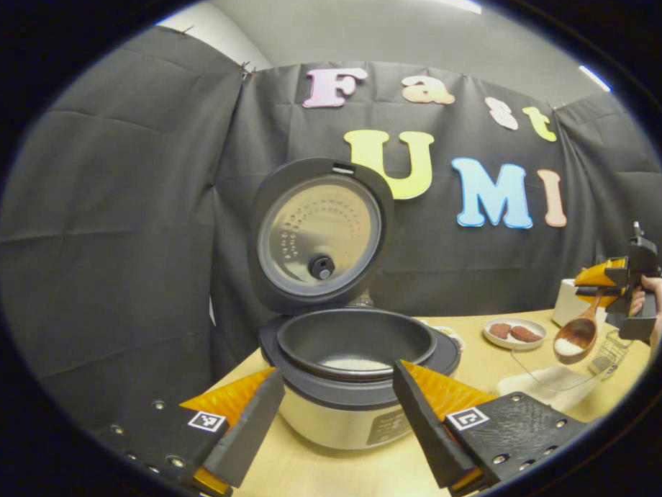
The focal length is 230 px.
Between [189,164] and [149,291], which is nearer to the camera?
[149,291]

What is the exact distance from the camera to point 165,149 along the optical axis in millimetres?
572

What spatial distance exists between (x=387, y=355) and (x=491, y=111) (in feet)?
4.067

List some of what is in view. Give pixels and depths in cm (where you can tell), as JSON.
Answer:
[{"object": "wooden spoon", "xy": [578, 338]}, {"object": "dark inner pot", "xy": [355, 341], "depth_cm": 40.4}, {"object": "glass bowl", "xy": [549, 374]}, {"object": "rice cooker", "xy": [351, 395], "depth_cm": 17.3}]

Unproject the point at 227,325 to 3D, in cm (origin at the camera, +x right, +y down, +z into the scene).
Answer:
(-44.4, 36.7, 85.4)

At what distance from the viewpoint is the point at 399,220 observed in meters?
0.793

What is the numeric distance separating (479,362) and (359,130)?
3.189 ft

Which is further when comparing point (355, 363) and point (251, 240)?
point (355, 363)

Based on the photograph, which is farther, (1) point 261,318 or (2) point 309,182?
(1) point 261,318

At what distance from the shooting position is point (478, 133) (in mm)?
734

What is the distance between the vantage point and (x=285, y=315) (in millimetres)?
378

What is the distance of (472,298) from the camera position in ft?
2.510

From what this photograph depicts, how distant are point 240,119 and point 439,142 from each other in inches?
34.01

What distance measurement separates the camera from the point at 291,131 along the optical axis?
2.711 feet

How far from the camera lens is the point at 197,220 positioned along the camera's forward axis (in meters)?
0.735

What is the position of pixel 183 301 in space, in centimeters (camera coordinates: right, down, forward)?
(-50.3, 19.7, 64.5)

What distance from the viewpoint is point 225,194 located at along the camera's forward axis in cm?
83.6

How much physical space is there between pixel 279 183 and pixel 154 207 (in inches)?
22.69
